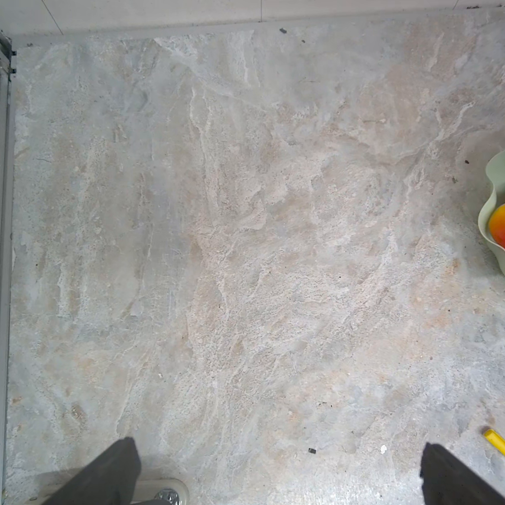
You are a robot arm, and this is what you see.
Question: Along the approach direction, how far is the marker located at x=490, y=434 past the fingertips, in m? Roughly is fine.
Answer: 0.18 m

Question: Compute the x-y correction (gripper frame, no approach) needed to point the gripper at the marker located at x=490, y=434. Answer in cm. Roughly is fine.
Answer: right: 25 cm, down: 23 cm

